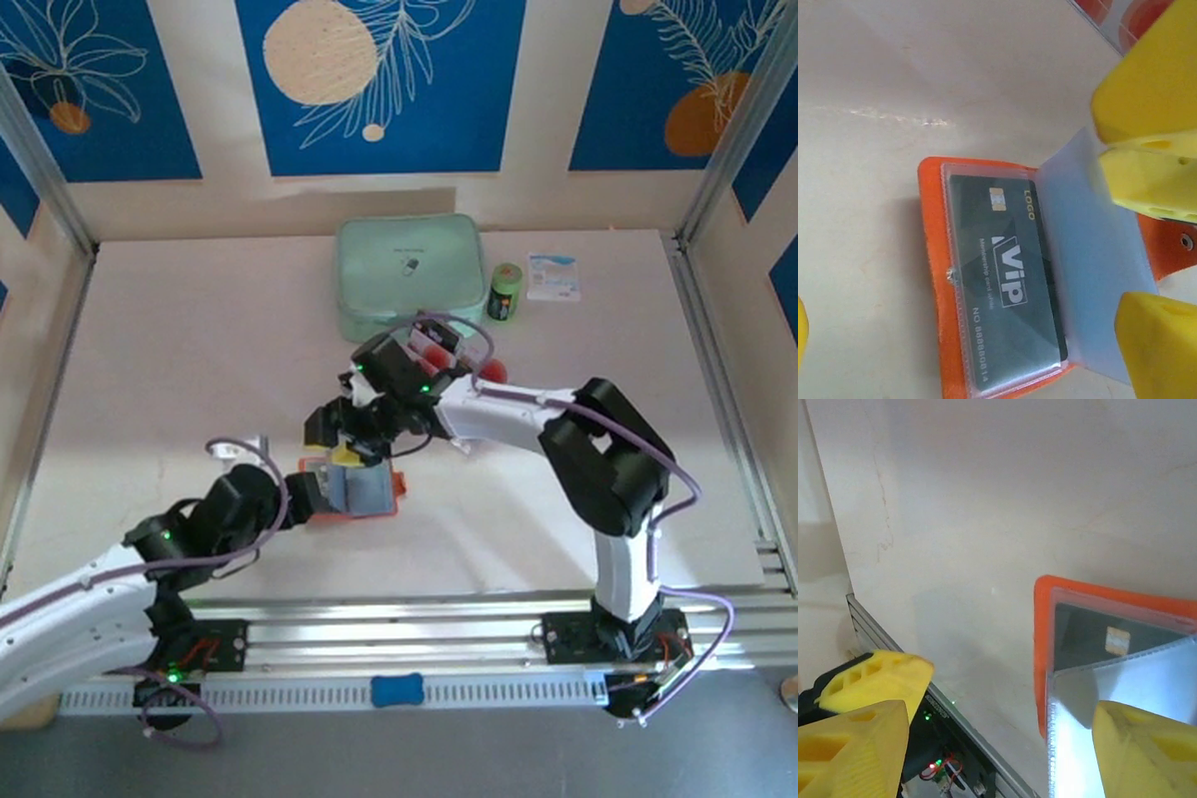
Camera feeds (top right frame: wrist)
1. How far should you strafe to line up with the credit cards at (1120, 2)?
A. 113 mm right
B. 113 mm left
A
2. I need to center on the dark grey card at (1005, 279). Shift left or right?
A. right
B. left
A
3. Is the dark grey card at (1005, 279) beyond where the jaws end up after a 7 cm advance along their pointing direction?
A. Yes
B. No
B
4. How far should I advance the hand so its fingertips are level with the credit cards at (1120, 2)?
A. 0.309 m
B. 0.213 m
B
